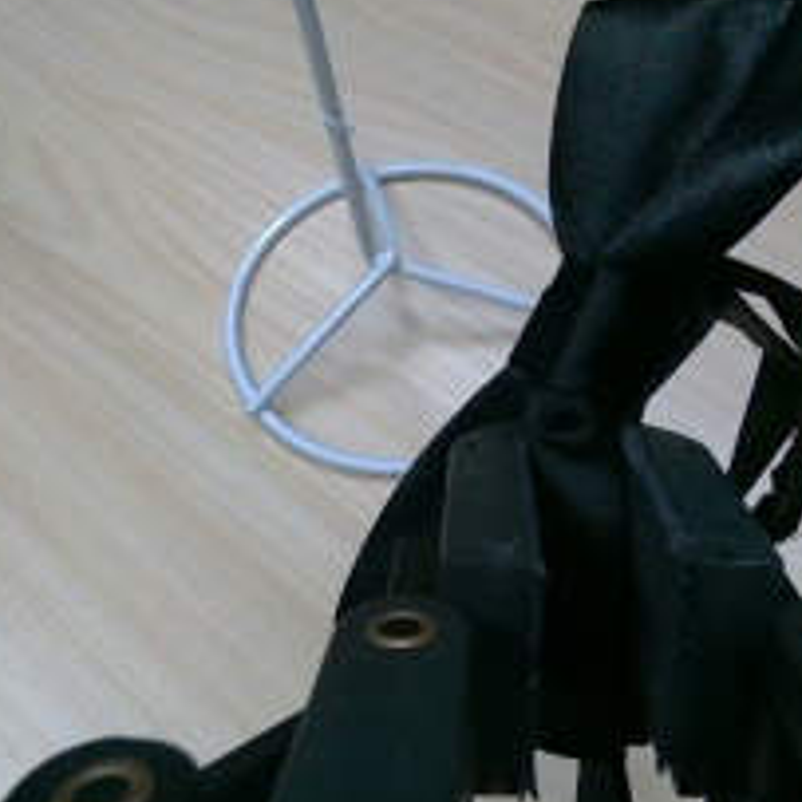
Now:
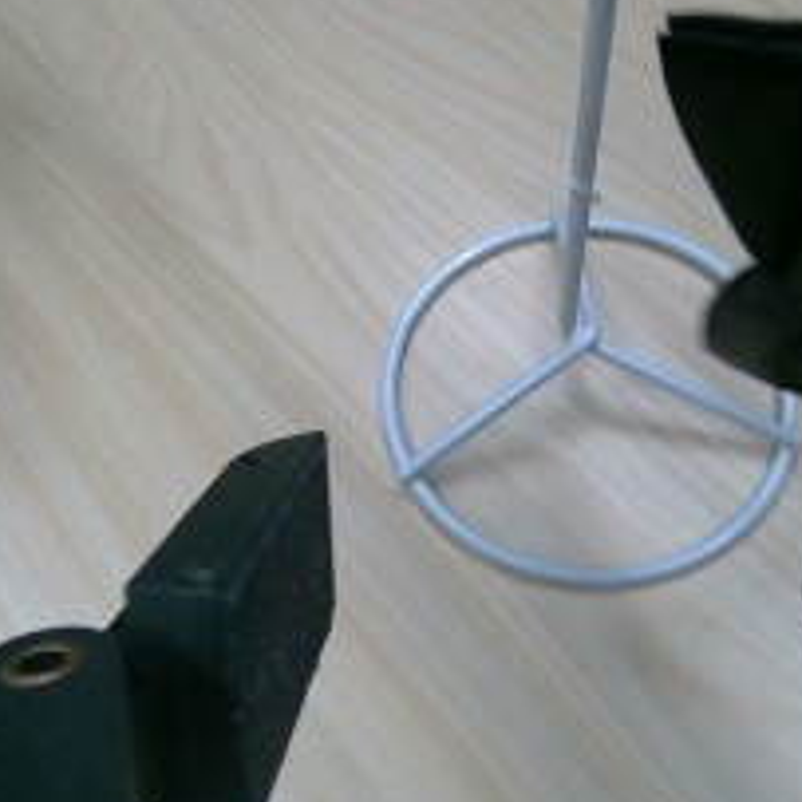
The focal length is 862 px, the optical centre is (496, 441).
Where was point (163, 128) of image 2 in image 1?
out of view
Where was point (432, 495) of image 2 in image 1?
[280, 422]
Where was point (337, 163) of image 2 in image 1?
[162, 153]
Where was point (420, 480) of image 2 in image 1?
[267, 410]
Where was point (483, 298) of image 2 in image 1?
[309, 249]
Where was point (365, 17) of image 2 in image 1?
[172, 19]
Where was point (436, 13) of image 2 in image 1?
[237, 5]
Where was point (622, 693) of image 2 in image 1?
hidden
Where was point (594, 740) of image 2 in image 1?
hidden
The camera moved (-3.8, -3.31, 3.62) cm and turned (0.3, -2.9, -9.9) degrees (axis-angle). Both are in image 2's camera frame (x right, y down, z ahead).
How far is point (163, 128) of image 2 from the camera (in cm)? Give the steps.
Match in image 1: out of view, so can't triangulate
Estimated depth: about 34.4 cm
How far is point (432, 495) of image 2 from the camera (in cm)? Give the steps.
Match in image 1: (280, 422)
Lens distortion: small
Without the rotation = (280, 422) rotated by (-0.3, 2.9, 9.9) degrees = (332, 394)
Disparity in y = 394 - 495 = -101 px
Pixels from centre = 394 - 441 = -47 px
Depth = (focal length * move down - pixels from centre * move ahead) / disparity = (862 * (-3.31) - (-47) * 3.62) / (-101) = (-2853.22 - (-170.14)) / (-101) = -2683.08 / (-101) = 26.6 cm
